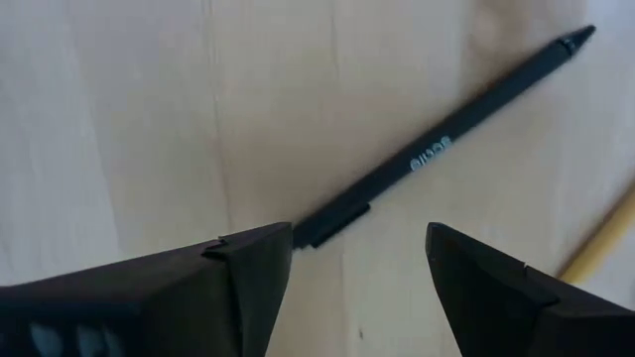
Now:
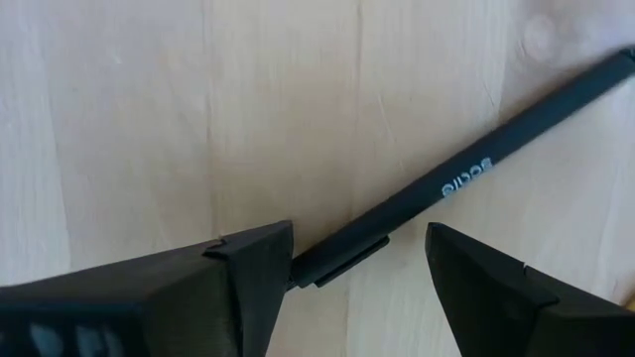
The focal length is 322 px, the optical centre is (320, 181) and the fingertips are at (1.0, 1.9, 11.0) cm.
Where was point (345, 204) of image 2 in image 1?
[334, 178]
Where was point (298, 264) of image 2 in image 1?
[298, 231]
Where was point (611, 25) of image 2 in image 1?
[547, 18]
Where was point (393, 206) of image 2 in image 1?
[372, 182]
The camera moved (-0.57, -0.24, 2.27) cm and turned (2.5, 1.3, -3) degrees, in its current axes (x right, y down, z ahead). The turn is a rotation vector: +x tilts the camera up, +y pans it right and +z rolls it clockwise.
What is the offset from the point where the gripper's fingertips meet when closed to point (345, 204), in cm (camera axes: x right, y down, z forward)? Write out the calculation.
In image 1: (334, 178)
Lens distortion: small
Corrected for the turn = (334, 178) rotated by (-2.5, -1.3, 3) degrees = (326, 193)
Parallax in x = 326 - 345 = -19 px
Pixels from centre = 326 - 320 = 6 px
Depth = (focal length * move right - pixels from centre * move ahead) / parallax = (322 * (-0.57) - 6 * 2.27) / (-19) = (-183.54 - 13.62) / (-19) = -197.16 / (-19) = 10.4 cm
Right of the camera = (x - centre x) * depth / focal length = (345 - 320) * 10.4 / 322 = 0.8 cm
Down from the camera = (y - centre y) * depth / focal length = (204 - 181) * 10.4 / 322 = 0.7 cm
From the fingertips = (right, down, depth) - fingertips = (0.8, 0.7, 10.4) - (1.0, 1.9, 11.0) = (-0.2, -1.2, -0.6) cm
Is that point where the fingertips would close? maybe
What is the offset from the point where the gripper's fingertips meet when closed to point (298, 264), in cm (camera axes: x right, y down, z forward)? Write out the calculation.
In image 1: (298, 231)
Lens distortion: small
Corrected for the turn = (298, 231) rotated by (-2.5, -1.3, 3) degrees = (287, 244)
Parallax in y = 244 - 264 = -20 px
Pixels from centre = 244 - 181 = 63 px
Depth = (focal length * move down - pixels from centre * move ahead) / parallax = (322 * (-0.24) - 63 * 2.27) / (-20) = (-77.28 - 143.01) / (-20) = -220.29 / (-20) = 11.0 cm
Right of the camera = (x - centre x) * depth / focal length = (298 - 320) * 11.0 / 322 = -0.8 cm
Down from the camera = (y - centre y) * depth / focal length = (264 - 181) * 11.0 / 322 = 2.8 cm
From the fingertips = (right, down, depth) - fingertips = (-0.8, 2.8, 11.0) - (1.0, 1.9, 11.0) = (-1.8, 0.9, 0.0) cm
Is that point where the fingertips would close? yes
